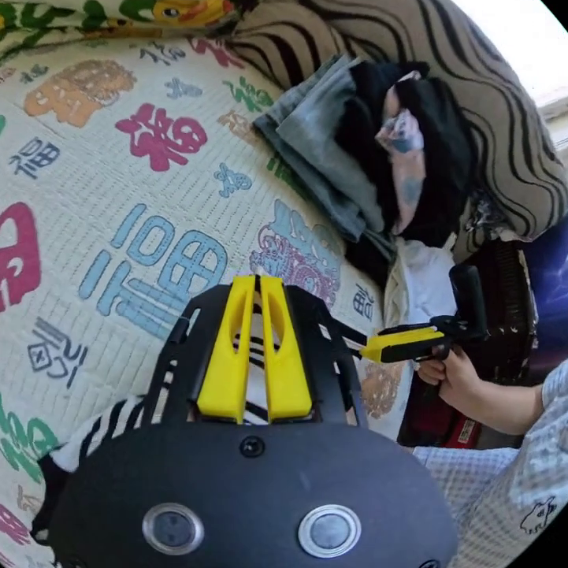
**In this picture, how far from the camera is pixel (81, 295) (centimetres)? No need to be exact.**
Somewhere near 13 cm.

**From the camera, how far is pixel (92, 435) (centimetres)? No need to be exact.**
11 cm, roughly.

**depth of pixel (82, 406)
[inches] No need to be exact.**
Approximately 5 in.

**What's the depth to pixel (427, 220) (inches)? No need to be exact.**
The depth is 12 in.

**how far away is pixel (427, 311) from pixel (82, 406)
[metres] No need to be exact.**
The distance is about 0.52 m.

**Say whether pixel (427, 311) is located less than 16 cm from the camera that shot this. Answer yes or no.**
No

